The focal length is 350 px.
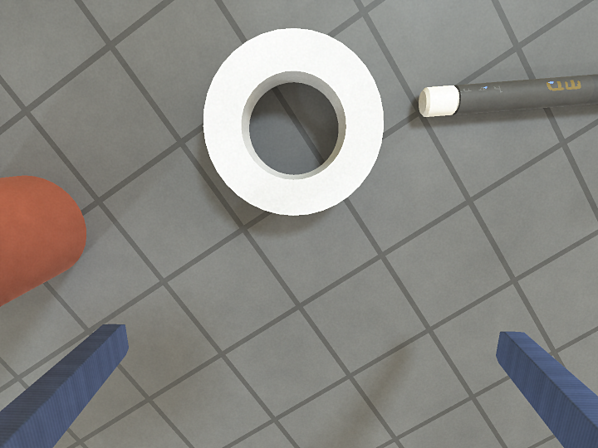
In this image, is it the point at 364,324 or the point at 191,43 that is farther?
the point at 364,324

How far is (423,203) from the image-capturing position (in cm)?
13.1

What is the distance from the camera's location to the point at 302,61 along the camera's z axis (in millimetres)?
102

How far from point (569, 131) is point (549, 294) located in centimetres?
6.4

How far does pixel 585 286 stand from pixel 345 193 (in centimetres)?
10.9

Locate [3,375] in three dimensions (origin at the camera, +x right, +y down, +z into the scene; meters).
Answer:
(-0.123, 0.063, 0.145)

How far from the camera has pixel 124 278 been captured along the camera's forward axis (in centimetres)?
13.6

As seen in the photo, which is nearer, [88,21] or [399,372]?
[88,21]

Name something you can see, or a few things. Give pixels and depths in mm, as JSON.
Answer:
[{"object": "pen", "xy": [508, 95], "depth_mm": 114}]

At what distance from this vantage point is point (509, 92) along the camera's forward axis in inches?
4.47

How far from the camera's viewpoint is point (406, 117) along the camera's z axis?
12.4cm

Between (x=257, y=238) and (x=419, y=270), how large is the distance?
0.212 feet

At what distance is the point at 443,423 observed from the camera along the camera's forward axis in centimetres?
15.3

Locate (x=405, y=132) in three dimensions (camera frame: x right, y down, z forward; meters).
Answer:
(0.038, -0.033, 0.125)

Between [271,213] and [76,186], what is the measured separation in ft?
0.24

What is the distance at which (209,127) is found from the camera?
0.11 meters

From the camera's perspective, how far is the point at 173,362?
0.14 meters

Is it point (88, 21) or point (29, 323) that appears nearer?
point (88, 21)
